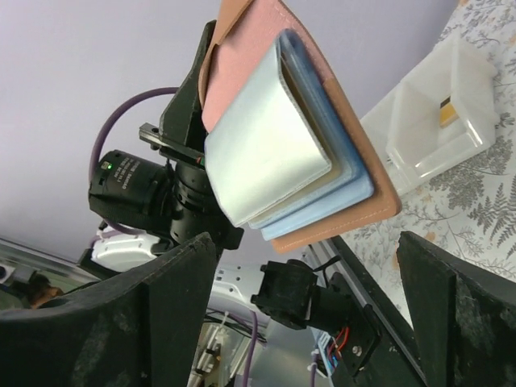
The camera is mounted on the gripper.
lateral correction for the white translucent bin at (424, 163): right
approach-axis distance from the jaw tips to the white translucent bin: 0.251 metres
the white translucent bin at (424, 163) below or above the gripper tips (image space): above
